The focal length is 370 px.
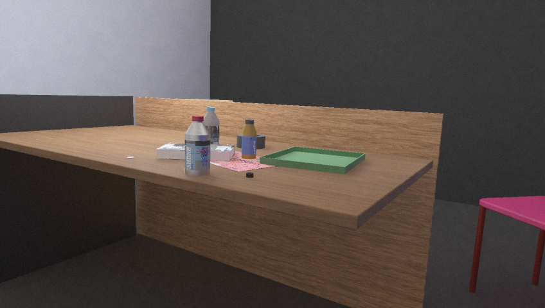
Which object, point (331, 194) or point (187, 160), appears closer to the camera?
point (331, 194)

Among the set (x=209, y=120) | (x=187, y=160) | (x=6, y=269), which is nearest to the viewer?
(x=187, y=160)

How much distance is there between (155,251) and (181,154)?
3.810ft

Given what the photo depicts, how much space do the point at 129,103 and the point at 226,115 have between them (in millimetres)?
692

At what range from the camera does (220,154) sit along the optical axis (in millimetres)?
1172

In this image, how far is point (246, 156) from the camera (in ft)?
4.013

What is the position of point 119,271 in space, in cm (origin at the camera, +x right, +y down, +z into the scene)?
(-76.9, 59.1, 188.3)

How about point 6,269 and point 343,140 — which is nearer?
point 343,140

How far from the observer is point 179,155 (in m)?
1.173

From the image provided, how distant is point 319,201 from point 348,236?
89.9cm

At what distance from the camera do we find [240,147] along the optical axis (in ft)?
4.813

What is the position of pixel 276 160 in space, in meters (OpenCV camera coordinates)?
(0.013, 0.020, 1.125)

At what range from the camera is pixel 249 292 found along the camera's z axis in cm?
172.8

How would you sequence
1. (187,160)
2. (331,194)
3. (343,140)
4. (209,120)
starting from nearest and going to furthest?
(331,194) < (187,160) < (209,120) < (343,140)

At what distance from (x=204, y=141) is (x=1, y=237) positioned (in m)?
1.367

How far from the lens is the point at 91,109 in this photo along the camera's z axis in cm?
200.2

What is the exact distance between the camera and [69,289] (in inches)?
66.91

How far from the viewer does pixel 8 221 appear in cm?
172.5

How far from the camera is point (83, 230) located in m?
2.046

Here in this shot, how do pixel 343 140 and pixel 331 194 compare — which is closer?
pixel 331 194

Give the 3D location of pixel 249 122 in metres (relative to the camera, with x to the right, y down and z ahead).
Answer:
(-0.074, -0.103, 1.214)

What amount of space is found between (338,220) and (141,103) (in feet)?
5.950

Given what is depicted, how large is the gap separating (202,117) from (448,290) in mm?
1539
